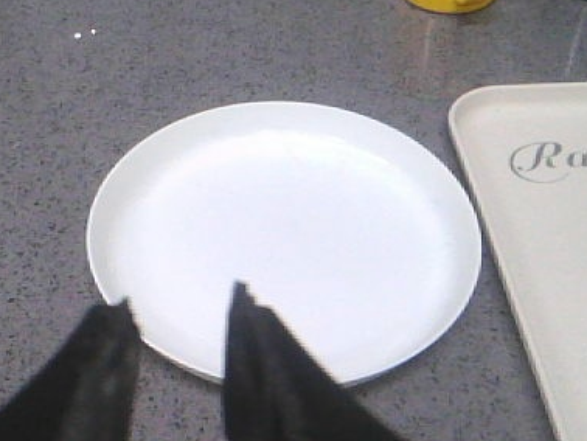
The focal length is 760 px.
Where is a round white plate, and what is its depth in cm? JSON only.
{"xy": [312, 204], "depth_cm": 40.0}
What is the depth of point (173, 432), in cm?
30.9
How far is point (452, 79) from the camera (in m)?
0.469
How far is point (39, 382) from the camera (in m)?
0.091
